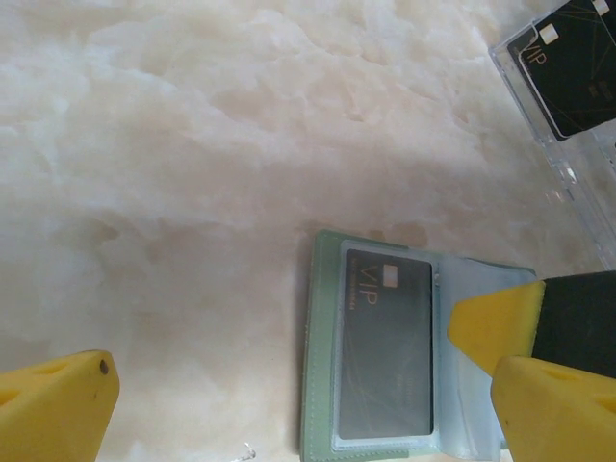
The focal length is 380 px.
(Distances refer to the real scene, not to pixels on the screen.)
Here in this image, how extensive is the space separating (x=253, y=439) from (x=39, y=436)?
0.11 meters

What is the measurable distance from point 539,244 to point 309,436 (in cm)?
20.4

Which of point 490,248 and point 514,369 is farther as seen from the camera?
point 490,248

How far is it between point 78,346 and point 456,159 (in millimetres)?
230

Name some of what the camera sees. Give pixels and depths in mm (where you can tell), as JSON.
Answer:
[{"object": "worktop", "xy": [172, 144], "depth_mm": 172}, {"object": "clear tray", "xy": [577, 183]}, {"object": "card holder", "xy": [318, 386], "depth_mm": 165}]

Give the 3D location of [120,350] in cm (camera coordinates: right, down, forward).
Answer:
(-7.0, 4.5, 14.6)

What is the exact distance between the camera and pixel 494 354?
0.12 metres

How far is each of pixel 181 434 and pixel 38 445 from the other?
0.09m

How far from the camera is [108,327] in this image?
146 millimetres

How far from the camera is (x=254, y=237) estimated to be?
178mm

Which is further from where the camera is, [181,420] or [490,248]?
[490,248]

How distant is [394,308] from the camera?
18.9cm

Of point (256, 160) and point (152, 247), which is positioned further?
point (256, 160)

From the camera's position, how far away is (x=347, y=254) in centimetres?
18.4

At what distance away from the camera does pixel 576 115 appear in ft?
0.90

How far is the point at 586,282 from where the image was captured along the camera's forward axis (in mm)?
104

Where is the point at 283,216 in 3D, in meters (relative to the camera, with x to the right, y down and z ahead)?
(-0.009, -0.009, 0.186)

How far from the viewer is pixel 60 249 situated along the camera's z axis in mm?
145
